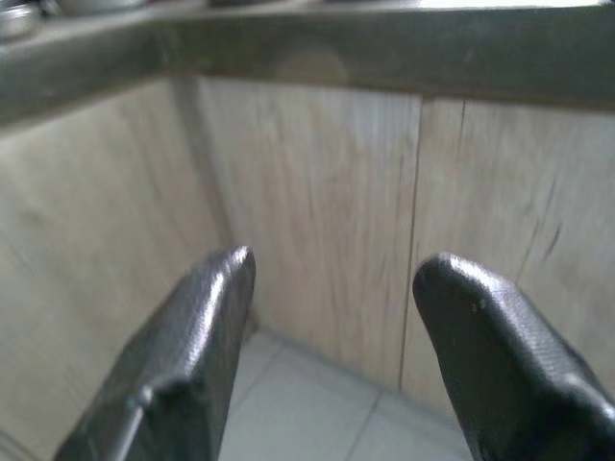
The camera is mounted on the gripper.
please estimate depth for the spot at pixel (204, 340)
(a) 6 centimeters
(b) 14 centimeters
a
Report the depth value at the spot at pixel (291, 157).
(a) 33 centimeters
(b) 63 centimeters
b
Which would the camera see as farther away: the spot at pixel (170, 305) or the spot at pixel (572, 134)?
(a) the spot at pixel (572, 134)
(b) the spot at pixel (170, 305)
a
